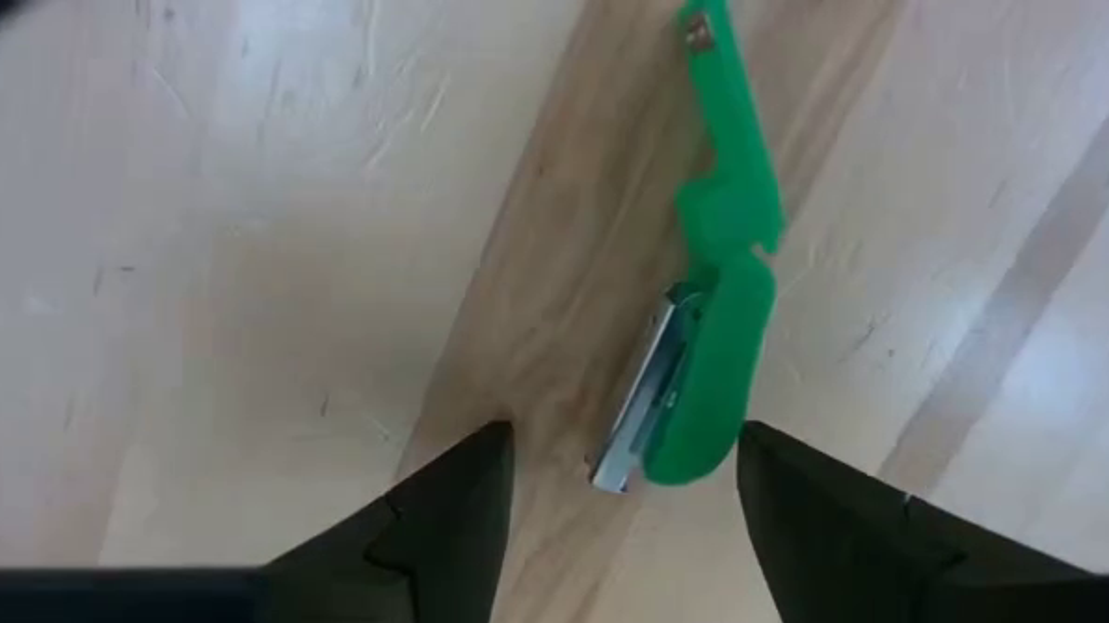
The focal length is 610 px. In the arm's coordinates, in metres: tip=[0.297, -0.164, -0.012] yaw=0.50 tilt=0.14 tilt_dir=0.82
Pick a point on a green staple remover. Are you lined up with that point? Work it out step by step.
Green staple remover: pixel (674, 434)
Spot straight below the gripper: (629, 446)
Gap right in the picture ≈ 0.005 m
Gap up in the picture ≈ 0.007 m
Picture right, in the arm's axes = (cos(yaw), sin(yaw)) = (cos(0.50), sin(0.50)) = (0.878, 0.479)
Picture up, in the arm's axes = (-sin(yaw), cos(yaw)) = (-0.479, 0.878)
Move = gap right × picture right + gap up × picture up = 0.005 × (0.878, 0.479) + 0.007 × (-0.479, 0.878) = (0.001, 0.009) m
Target = tip + move = (0.297, -0.164) + (0.001, 0.009) = (0.298, -0.155) m
Distance to move = √(0.001² + 0.009²) = 0.009 m
Lined up (within 0.02 m)? 0.009 < 0.02, so yes
